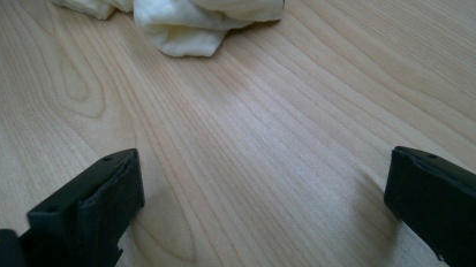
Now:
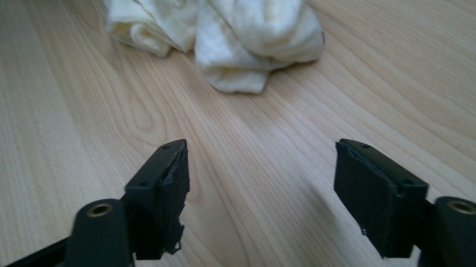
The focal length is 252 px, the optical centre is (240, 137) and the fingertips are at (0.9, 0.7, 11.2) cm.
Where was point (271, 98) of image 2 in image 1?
[226, 62]
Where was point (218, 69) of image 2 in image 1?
[163, 29]
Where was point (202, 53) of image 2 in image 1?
[140, 7]
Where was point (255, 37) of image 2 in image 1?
out of view
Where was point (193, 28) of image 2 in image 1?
out of view
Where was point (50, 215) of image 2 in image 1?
out of view
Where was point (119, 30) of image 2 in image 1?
out of view
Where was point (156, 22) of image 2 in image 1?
out of view
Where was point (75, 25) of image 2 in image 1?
out of view
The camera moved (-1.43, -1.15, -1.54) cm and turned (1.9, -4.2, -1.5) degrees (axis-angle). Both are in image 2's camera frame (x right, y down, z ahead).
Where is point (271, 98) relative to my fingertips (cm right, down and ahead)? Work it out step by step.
Match in image 1: (226, 62)
Lens distortion: small
Corrected for the turn = (226, 62) rotated by (-1.9, 4.2, 1.5) degrees = (246, 71)
Disparity in y = 71 - 98 = -27 px
Pixels from centre = 71 - 137 = -66 px
Depth = (focal length · move down - pixels from centre · move ahead) / disparity = (252 · (-1.15) - (-66) · (-1.54)) / (-27) = (-289.8 - 101.64) / (-27) = -391.44 / (-27) = 14.5 cm
Right of the camera = (x - centre x) · depth / focal length = (271 - 240) · 14.5 / 252 = 1.8 cm
Down from the camera = (y - centre y) · depth / focal length = (98 - 137) · 14.5 / 252 = -2.2 cm
Offset = (right, down, depth) - fingertips = (1.8, -2.2, 14.5) - (0.9, 0.7, 11.2) = (0.9, -2.9, 3.3) cm
Between the fingers? no
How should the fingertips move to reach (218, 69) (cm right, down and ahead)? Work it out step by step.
Match in image 1: (163, 29)
Lens distortion: small
Corrected for the turn = (163, 29) rotated by (-1.9, 4.2, 1.5) degrees = (186, 39)
Disparity in x = 186 - 218 = -32 px
Pixels from centre = 186 - 240 = -54 px
Depth = (focal length · move right - pixels from centre · move ahead) / disparity = (252 · (-1.43) - (-54) · (-1.54)) / (-32) = (-360.36 - 83.16) / (-32) = -443.52 / (-32) = 13.9 cm
Right of the camera = (x - centre x) · depth / focal length = (218 - 240) · 13.9 / 252 = -1.2 cm
Down from the camera = (y - centre y) · depth / focal length = (69 - 137) · 13.9 / 252 = -3.8 cm
Offset = (right, down, depth) - fingertips = (-1.2, -3.8, 13.9) - (0.9, 0.7, 11.2) = (-2.1, -4.5, 2.7) cm
Between the fingers? no
